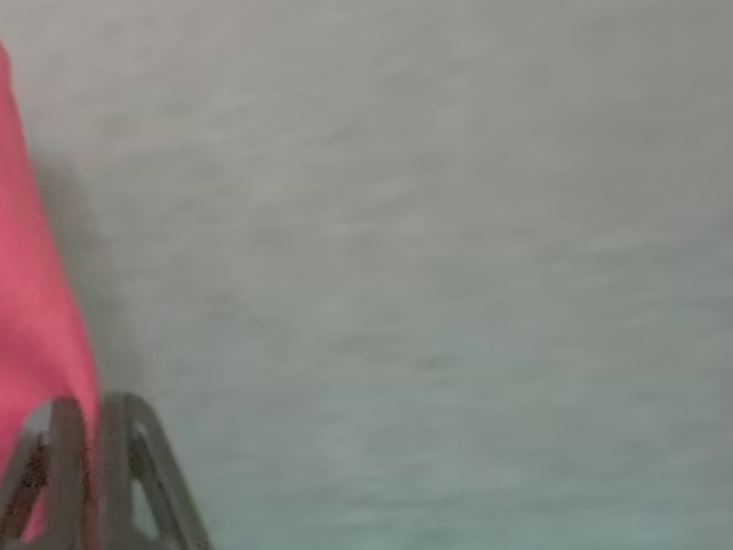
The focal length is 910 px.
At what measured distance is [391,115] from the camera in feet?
0.51

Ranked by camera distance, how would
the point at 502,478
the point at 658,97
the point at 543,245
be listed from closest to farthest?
the point at 502,478, the point at 543,245, the point at 658,97

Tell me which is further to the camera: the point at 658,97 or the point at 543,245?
the point at 658,97

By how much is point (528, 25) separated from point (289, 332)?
0.08 metres

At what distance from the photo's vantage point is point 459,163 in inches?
5.87

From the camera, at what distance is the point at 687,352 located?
13.0 centimetres

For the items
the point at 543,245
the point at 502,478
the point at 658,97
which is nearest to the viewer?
the point at 502,478

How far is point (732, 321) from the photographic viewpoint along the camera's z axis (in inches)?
5.26

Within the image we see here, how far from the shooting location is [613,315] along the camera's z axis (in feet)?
0.43

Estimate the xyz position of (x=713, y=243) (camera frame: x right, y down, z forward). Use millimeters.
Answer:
(44, -4, 142)

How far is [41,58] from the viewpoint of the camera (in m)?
0.17

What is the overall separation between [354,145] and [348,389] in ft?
0.15

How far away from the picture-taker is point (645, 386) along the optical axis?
0.13 metres

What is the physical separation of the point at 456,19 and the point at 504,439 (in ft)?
0.27

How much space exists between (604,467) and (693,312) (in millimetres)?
27

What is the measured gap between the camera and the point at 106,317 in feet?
0.41

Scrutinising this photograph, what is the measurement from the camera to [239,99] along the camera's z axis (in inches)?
6.19

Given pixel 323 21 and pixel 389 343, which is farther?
pixel 323 21

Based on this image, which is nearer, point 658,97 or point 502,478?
point 502,478

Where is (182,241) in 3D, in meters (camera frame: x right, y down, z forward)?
(-0.027, -0.005, 0.136)

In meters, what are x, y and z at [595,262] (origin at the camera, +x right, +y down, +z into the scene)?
(0.029, -0.001, 0.138)

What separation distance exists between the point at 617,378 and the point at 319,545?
44mm

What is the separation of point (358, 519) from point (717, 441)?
0.04 meters
